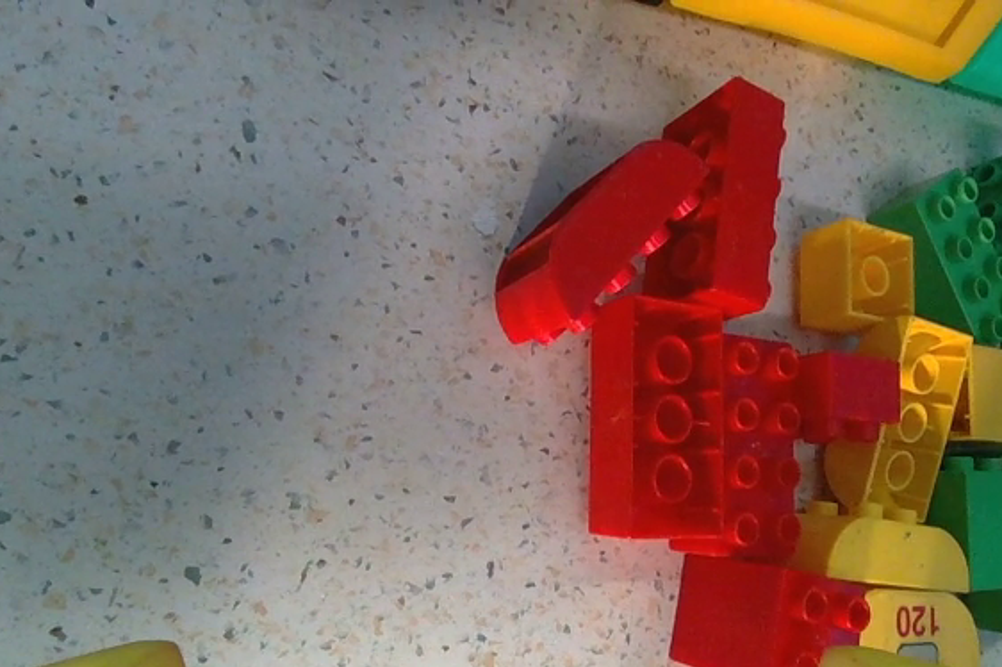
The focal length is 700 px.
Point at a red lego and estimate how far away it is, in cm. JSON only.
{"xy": [578, 259], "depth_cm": 16.5}
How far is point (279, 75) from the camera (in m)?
0.171
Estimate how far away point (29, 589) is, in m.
0.142
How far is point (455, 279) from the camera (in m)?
0.186
